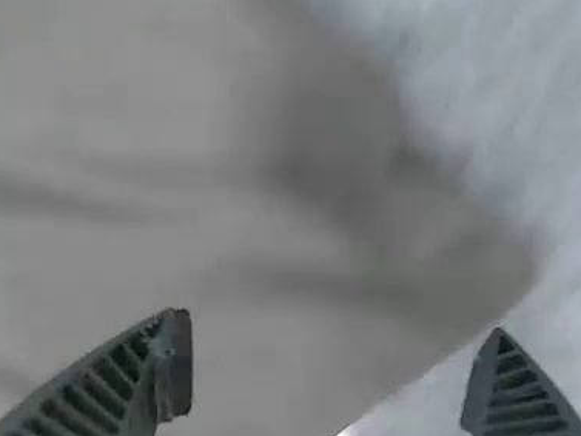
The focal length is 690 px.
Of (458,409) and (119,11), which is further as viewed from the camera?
(458,409)

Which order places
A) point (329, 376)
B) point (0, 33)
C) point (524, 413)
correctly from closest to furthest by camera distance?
1. point (524, 413)
2. point (0, 33)
3. point (329, 376)

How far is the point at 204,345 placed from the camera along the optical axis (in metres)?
0.205

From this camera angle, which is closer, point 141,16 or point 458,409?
point 141,16

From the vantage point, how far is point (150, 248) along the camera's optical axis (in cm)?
20.0

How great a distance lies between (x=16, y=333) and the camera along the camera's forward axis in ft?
0.654

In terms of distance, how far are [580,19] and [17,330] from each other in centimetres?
18.4

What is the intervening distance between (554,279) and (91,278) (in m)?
0.136

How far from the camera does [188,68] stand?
19.4 cm

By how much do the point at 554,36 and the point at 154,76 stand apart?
0.113 meters

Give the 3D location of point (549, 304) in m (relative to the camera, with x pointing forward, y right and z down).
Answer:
(0.213, 0.077, 0.026)

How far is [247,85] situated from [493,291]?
3.73 inches

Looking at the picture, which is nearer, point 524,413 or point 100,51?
point 524,413

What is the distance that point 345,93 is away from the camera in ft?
0.652

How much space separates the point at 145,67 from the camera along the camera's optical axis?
0.631ft

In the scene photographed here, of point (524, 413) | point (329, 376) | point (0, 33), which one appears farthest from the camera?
point (329, 376)

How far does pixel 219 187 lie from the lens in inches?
7.83

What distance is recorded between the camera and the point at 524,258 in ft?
0.691

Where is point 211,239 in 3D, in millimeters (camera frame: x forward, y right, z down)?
(201, -23, 6)

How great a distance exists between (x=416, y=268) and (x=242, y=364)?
0.193ft

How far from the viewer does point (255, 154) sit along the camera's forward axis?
199mm

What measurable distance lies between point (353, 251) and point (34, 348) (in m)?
0.098

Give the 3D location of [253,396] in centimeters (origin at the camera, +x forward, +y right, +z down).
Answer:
(20.9, -1.1, 5.4)
